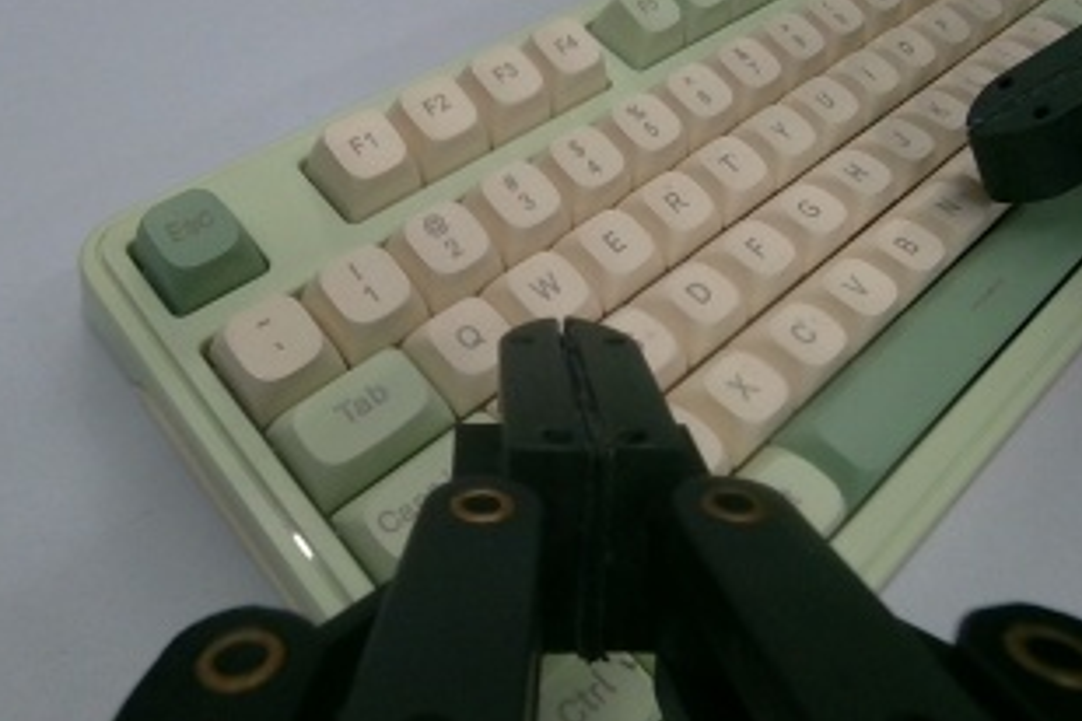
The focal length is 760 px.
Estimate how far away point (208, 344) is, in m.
0.136
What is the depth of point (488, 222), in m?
0.151
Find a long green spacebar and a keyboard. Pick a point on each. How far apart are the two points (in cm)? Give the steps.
Long green spacebar: pixel (873, 411), depth ~ 13.9 cm
Keyboard: pixel (677, 173), depth ~ 16.4 cm
Offset in the image plane ~ 5.7 cm
Depth offset = 16.4 - 13.9 = 2.5 cm
Straight-line distance = sqrt(offset in the image plane**2 + depth offset**2) = sqrt(5.7**2 + 2.5**2) = 6.2 cm
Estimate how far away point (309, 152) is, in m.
0.162
